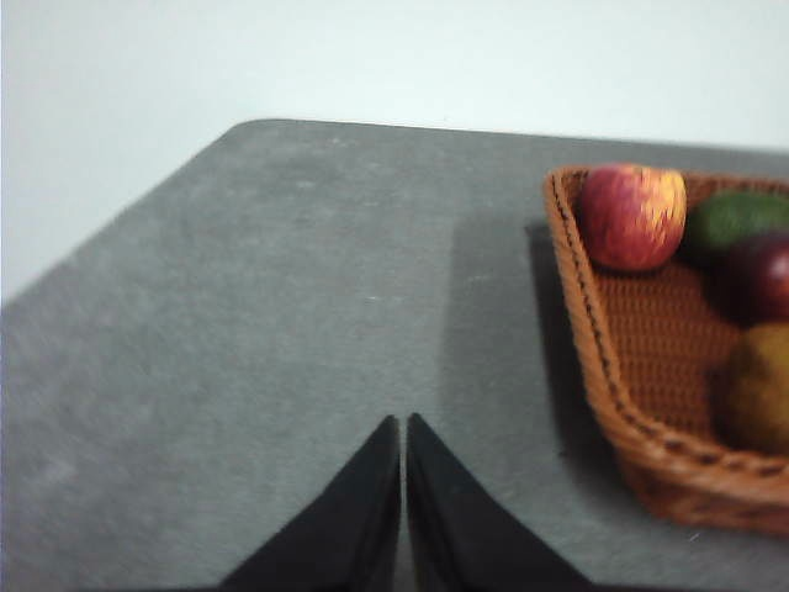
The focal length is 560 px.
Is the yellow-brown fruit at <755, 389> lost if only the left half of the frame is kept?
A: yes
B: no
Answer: A
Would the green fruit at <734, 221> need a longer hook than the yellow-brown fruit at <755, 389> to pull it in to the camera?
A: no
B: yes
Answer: B
